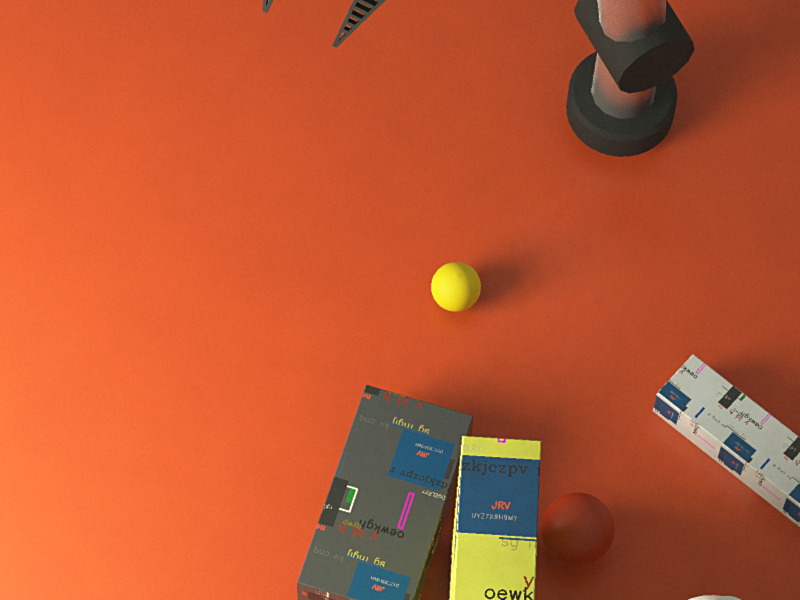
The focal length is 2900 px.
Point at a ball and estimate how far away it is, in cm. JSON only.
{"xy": [456, 286], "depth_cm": 230.8}
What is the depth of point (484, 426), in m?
2.297
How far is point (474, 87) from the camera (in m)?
2.431
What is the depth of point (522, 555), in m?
2.022
